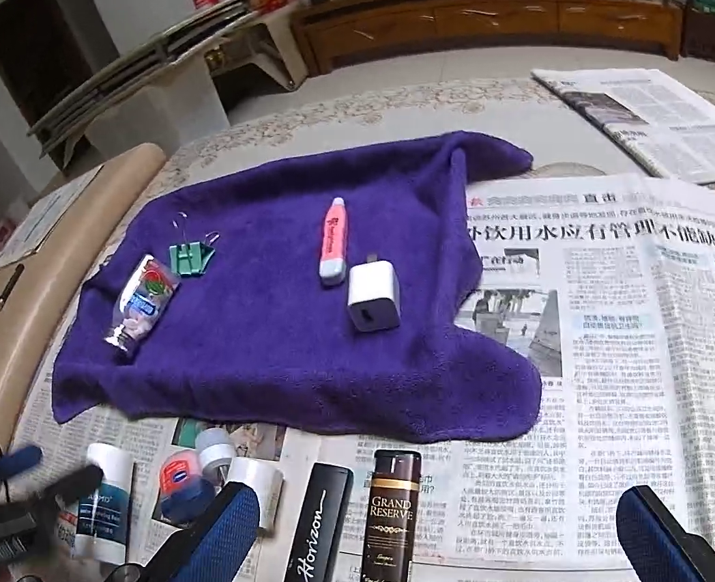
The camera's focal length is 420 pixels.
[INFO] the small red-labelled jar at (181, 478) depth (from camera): 20.2 centimetres
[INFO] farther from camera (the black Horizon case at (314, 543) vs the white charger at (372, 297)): The white charger
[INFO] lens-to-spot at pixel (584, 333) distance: 20.3 centimetres
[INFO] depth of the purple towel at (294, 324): 26.5 centimetres
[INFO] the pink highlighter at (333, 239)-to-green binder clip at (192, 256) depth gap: 4.9 centimetres
